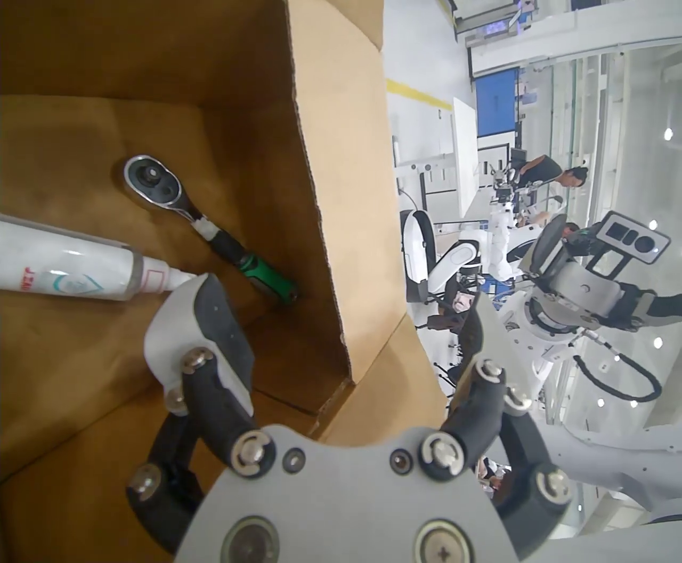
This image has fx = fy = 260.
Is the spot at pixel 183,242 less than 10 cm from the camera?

no

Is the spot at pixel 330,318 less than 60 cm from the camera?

yes

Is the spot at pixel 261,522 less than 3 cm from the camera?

no

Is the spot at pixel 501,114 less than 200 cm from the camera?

no

